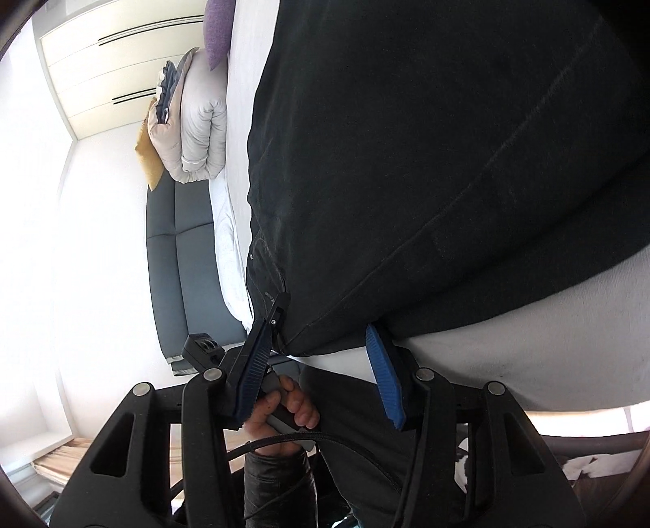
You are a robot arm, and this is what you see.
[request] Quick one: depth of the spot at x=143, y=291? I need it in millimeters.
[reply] Approx. 1695 mm.
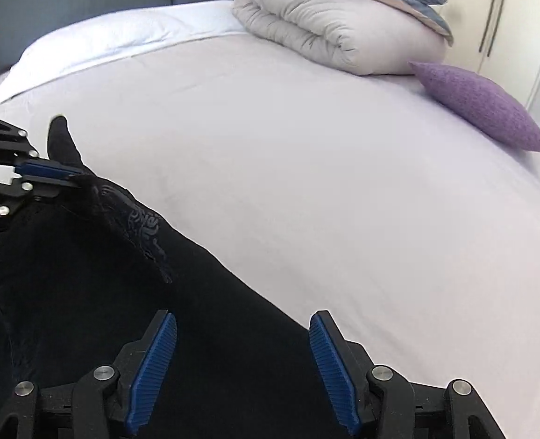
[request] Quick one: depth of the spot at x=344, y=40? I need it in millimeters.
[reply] Approx. 694 mm.
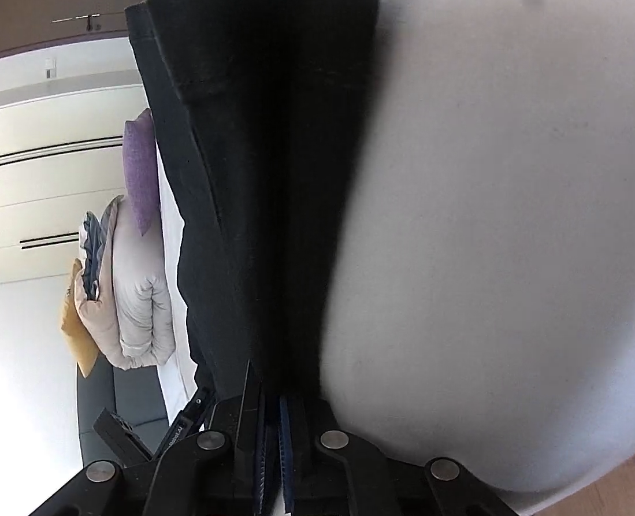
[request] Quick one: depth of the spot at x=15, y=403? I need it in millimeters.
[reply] Approx. 1822 mm.
